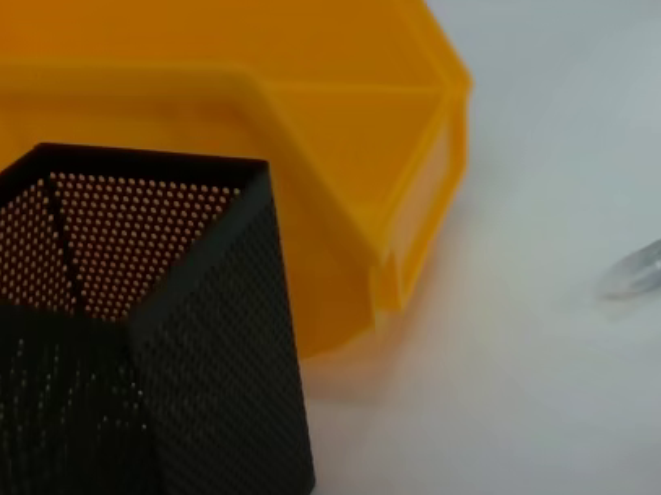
- what is distance of the spot at (595, 414) to the camera
Give it in cm.
- 31.7 centimetres
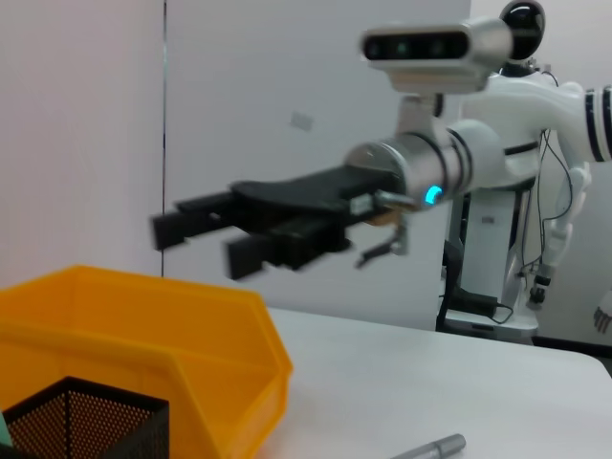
- what is distance of the spot at (352, 385) to the camera
Give it in cm.
- 60.0 centimetres
